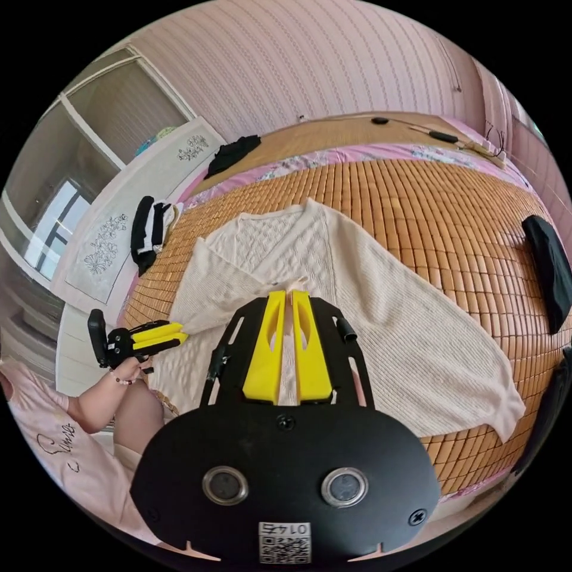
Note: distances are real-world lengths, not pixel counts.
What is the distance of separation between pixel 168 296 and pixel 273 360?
2.086 feet

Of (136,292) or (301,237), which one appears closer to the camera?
(301,237)

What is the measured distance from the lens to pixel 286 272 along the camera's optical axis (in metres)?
0.365

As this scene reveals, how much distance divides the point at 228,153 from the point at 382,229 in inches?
58.41

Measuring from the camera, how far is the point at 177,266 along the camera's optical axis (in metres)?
0.608

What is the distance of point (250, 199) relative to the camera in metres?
0.600

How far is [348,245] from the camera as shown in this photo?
1.064 feet

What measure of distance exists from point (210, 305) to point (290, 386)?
10.88 inches

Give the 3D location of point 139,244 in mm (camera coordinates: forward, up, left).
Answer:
(687, 263, 811)

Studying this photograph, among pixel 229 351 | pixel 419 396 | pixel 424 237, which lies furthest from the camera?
pixel 424 237

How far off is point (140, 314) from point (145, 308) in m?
0.062

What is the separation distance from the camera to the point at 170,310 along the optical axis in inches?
19.32

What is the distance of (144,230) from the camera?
68.9 cm

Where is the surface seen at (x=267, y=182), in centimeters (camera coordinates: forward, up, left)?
(62.5, 47.3, 8.3)

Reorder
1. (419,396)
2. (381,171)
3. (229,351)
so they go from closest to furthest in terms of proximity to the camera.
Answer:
(229,351)
(419,396)
(381,171)

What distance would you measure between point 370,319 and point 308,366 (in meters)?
0.229

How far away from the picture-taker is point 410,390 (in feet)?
0.604

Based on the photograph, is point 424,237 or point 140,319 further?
point 140,319

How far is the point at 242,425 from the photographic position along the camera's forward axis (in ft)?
0.141

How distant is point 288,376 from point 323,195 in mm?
471

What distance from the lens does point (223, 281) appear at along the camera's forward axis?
42.5 cm

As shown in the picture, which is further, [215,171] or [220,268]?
[215,171]

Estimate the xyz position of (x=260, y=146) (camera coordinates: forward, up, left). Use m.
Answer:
(1.040, 1.181, 0.219)
